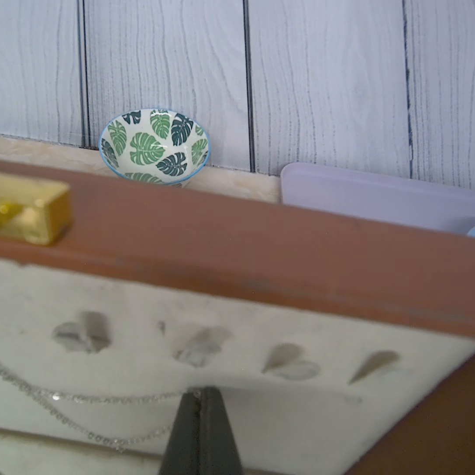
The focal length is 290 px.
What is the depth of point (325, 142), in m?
0.356
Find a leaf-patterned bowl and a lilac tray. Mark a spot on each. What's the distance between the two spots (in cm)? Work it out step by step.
Leaf-patterned bowl: at (154, 146), depth ≈ 35.8 cm
Lilac tray: at (355, 194), depth ≈ 35.9 cm
Gap across the image ≈ 25.2 cm
Depth gap = 35.9 - 35.8 = 0.1 cm
Straight-line distance = √(gap across the image² + depth gap²) = √(25.2² + 0.1²) = 25.2 cm
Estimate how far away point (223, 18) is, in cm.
29.5
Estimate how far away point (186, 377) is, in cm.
8.2
